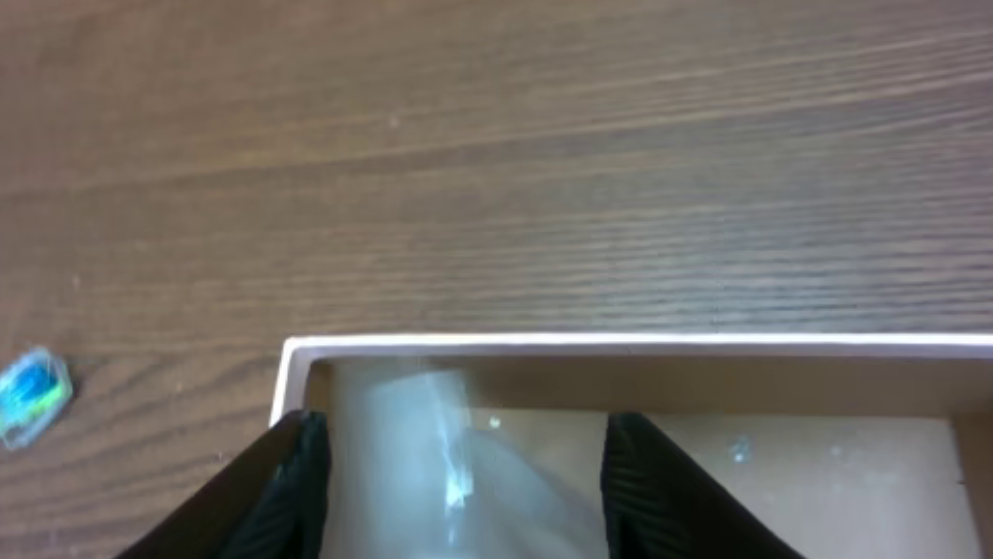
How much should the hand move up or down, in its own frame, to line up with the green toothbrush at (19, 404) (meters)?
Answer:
0.130 meters down
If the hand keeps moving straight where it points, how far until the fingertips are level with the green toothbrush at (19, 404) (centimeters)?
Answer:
15.6 centimeters
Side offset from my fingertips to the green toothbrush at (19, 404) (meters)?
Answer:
0.191 meters to the left
